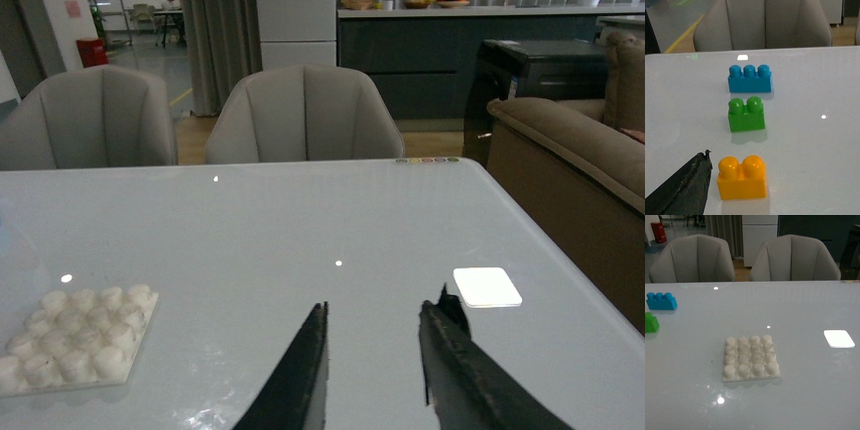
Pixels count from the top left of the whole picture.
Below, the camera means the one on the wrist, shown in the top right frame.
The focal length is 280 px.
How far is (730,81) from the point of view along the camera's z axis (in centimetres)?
63.1

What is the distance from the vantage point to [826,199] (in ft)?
1.254

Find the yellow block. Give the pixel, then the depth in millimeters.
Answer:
(741, 177), 380 millimeters

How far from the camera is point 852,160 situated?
0.434m

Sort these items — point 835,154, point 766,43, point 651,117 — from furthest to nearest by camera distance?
1. point 766,43
2. point 651,117
3. point 835,154

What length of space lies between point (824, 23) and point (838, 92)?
1.343 ft

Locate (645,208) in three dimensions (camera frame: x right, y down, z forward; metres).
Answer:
(-0.027, 0.026, 0.078)

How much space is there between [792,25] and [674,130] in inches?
24.27

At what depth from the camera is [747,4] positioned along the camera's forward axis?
3.337 feet

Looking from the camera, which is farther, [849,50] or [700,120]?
[849,50]

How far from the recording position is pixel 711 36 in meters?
0.994

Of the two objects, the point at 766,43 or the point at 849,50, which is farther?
the point at 766,43

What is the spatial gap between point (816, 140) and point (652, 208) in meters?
0.431

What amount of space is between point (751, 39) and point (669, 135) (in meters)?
0.611

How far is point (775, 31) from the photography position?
1.026 metres

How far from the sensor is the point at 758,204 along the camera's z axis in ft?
1.283

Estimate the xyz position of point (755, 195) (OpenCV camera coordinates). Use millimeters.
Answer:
(5, 120, 395)

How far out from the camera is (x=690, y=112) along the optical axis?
60.6 centimetres
